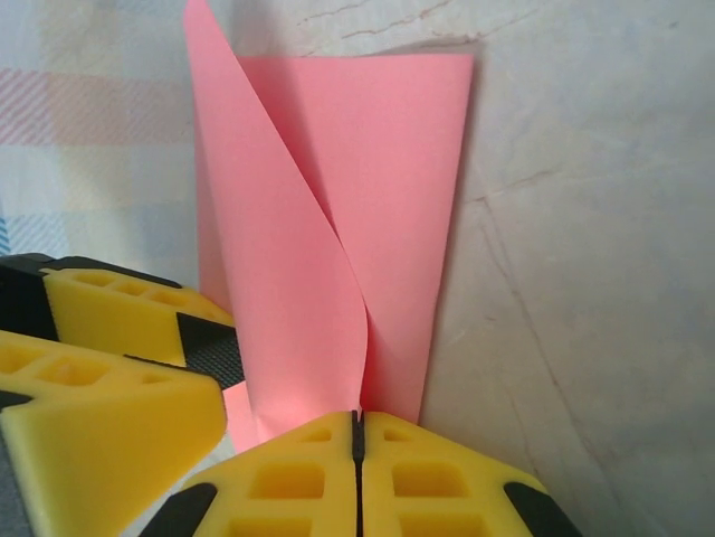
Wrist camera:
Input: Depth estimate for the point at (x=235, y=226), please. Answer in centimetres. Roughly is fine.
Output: 12 cm
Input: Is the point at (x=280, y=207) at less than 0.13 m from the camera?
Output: Yes
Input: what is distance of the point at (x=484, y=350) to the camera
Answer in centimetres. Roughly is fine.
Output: 7 cm
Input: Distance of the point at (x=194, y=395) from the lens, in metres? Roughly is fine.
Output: 0.09 m
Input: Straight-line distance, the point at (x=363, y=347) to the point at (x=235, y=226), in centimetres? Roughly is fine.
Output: 5 cm
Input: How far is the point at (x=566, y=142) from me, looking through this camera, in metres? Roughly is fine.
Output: 0.06 m
